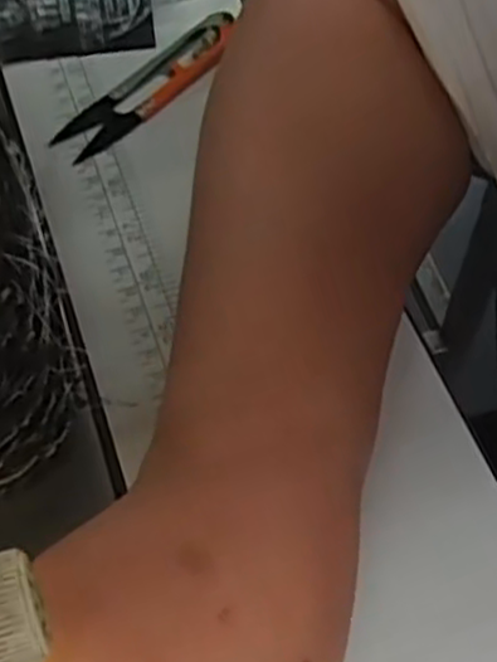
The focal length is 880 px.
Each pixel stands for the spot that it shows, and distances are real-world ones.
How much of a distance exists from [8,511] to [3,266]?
0.278ft

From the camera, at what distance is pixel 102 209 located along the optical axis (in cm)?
35.3

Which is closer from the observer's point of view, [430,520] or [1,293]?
[1,293]

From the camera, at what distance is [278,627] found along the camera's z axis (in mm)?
205

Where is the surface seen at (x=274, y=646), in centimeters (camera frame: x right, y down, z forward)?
(0.6, 7.5, 20.2)

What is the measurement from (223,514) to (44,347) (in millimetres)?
70

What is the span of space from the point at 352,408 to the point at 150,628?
0.09 m

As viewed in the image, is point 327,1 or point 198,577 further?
point 327,1

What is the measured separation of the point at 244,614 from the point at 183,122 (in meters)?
0.23

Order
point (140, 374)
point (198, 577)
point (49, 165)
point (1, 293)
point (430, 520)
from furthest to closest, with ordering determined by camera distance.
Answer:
point (49, 165) → point (140, 374) → point (430, 520) → point (1, 293) → point (198, 577)

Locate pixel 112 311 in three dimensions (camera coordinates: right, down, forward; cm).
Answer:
(-5.0, -0.7, 32.6)

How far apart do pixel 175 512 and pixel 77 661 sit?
45 mm

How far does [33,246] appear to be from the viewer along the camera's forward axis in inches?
10.53

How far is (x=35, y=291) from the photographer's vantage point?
0.26m

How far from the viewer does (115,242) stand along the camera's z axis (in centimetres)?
34.5

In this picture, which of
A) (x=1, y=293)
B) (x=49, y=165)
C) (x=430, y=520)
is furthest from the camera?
(x=49, y=165)

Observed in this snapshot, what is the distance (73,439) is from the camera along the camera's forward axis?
28.6 centimetres

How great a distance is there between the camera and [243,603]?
0.671 feet

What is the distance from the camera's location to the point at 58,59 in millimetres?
393

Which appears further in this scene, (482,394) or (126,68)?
(482,394)

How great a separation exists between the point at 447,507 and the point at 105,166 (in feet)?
0.63

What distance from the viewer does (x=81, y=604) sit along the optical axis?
207 mm

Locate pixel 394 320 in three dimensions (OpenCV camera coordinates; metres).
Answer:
(0.047, -0.003, 0.285)
